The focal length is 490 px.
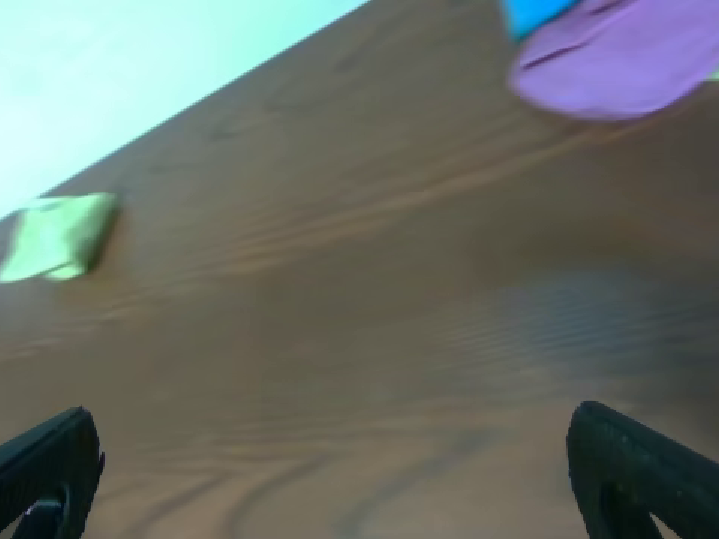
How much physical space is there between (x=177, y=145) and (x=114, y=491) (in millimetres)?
448

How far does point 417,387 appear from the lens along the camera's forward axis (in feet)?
1.07

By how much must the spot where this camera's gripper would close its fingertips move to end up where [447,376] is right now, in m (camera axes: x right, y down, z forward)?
(0.064, 0.035, 0.226)

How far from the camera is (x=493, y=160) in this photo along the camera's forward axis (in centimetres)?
38.8

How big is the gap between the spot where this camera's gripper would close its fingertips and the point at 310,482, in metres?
0.26

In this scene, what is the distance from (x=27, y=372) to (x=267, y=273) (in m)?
0.37

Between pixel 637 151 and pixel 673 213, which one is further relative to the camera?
pixel 637 151

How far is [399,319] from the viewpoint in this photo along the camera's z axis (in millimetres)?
358

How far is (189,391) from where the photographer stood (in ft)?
1.39

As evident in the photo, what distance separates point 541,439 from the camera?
0.28 m

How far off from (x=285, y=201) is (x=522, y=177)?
0.747ft

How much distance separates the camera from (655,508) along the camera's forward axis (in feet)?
0.25

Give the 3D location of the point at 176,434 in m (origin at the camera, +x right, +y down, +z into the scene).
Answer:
(-0.158, 0.143, 0.408)

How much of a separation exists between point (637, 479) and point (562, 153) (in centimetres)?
32.2

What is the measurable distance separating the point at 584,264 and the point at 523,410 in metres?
0.10

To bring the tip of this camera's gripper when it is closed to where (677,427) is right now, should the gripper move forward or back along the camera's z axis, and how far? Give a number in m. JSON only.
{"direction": "forward", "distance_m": 0.158}

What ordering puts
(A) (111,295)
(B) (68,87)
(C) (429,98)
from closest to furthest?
(C) (429,98), (A) (111,295), (B) (68,87)

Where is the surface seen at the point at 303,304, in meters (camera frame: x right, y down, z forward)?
(-0.048, 0.030, 0.409)

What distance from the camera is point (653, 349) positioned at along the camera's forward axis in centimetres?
27.4

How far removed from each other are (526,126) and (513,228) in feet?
0.31

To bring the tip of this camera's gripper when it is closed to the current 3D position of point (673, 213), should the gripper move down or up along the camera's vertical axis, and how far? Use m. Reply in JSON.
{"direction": "up", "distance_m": 0.068}

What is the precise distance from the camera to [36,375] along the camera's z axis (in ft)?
1.83

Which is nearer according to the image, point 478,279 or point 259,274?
point 478,279

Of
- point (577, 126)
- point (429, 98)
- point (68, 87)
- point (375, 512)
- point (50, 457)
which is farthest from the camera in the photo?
point (68, 87)

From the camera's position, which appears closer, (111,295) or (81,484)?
(81,484)

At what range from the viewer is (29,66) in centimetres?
67.0

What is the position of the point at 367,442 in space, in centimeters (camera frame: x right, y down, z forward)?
(0.5, 11.5, 32.5)
